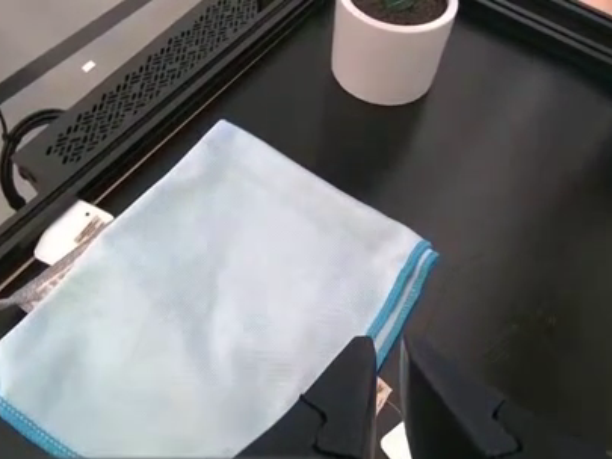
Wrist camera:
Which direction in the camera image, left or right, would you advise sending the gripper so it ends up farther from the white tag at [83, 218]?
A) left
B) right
B)
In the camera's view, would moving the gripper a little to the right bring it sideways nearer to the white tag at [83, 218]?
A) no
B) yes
A)
